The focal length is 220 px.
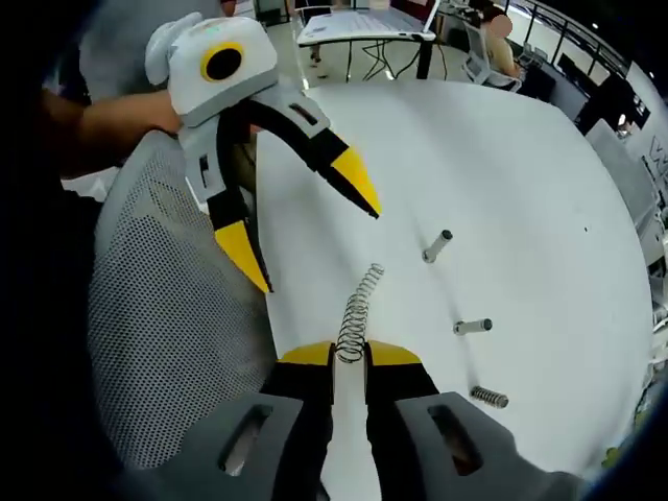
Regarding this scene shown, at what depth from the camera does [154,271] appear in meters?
0.140

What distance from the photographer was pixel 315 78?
189.5cm

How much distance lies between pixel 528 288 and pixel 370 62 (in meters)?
2.955

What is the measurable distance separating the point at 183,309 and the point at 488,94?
805 millimetres

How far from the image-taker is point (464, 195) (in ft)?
0.908

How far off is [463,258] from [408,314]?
0.323 feet

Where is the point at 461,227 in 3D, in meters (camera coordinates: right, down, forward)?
(0.153, -0.024, 0.257)

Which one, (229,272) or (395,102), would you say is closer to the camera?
(229,272)

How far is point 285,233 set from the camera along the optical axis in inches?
10.36

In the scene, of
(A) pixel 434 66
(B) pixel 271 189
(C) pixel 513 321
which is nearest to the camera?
(C) pixel 513 321

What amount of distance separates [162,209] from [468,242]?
0.343 m

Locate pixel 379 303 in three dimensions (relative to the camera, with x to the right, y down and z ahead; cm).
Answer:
(3.8, 6.1, 22.5)

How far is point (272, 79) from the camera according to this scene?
0.380 ft

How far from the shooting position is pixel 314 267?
0.244m

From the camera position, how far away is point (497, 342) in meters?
0.196

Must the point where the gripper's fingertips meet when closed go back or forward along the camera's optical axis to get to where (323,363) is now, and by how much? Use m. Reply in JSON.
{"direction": "back", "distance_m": 0.040}

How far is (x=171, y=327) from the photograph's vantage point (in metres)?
0.140

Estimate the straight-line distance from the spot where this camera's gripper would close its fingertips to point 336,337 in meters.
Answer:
0.094

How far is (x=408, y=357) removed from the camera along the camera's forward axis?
0.282 ft

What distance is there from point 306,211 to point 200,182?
163 mm

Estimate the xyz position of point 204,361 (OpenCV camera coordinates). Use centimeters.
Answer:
(-13.2, 11.0, 15.7)

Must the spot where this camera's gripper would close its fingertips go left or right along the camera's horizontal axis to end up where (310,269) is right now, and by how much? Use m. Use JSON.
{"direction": "left", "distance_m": 0.040}

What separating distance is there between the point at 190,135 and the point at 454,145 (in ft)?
1.231

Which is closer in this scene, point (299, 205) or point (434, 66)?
point (299, 205)

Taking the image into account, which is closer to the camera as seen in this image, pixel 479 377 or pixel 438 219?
pixel 479 377

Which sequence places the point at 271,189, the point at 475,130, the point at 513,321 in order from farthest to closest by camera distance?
the point at 475,130 > the point at 271,189 > the point at 513,321

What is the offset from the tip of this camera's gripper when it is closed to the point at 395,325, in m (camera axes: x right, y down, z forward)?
(0.050, 0.021, 0.090)
